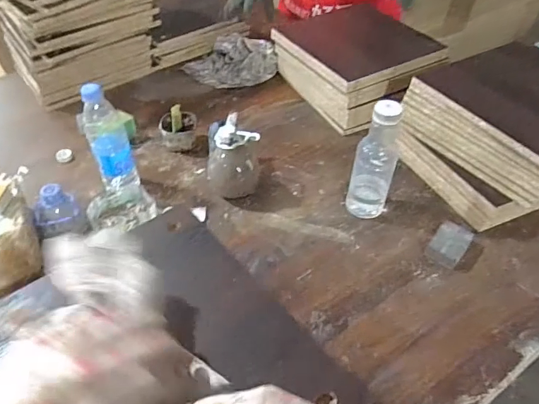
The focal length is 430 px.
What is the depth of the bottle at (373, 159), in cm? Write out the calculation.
Endpoints: (389, 99), (363, 219)
True span ≈ 19.8 cm
Span in the image = √((389 - 363)² + (219 - 99)²) = 123 px
Depth = focal length × true span / span in the image = 430 × 19.8 / 123 = 69.2 cm
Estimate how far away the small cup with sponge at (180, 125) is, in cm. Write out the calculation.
Endpoints: (177, 103), (177, 152)
True span ≈ 9.9 cm
Span in the image = 152 - 103 = 49 px
Depth = focal length × true span / span in the image = 430 × 9.9 / 49 = 86.9 cm
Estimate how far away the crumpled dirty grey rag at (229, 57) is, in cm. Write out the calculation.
Endpoints: (181, 68), (276, 54)
True span ≈ 23.7 cm
Span in the image = √((276 - 181)² + (68 - 54)²) = 96 px
Depth = focal length × true span / span in the image = 430 × 23.7 / 96 = 106.2 cm
